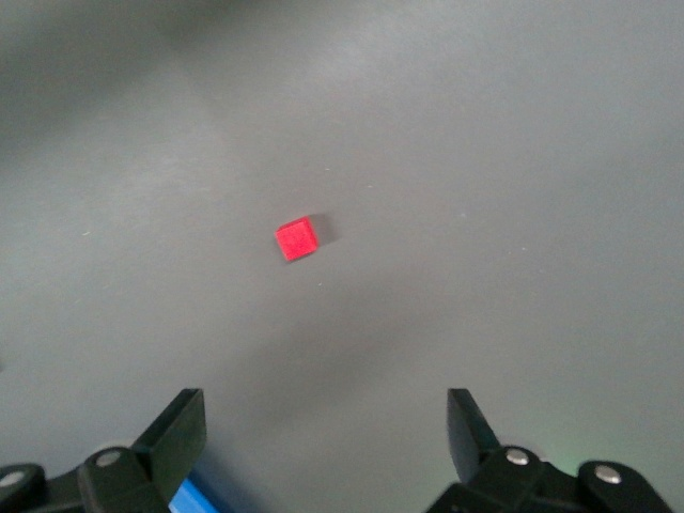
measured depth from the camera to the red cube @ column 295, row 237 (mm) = 461
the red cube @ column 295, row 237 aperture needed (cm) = 4.2
